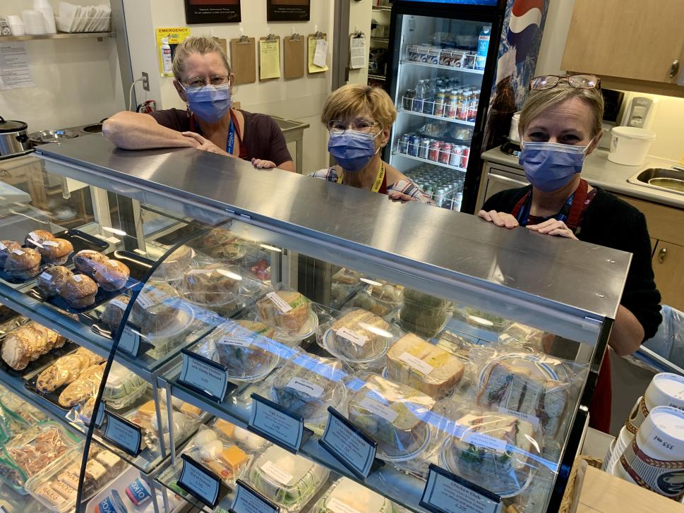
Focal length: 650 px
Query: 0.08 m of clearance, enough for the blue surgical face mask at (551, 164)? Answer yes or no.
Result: No
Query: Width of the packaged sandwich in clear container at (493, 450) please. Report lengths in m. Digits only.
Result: 0.14
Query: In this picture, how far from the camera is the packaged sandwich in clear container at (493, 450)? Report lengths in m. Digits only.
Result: 0.99
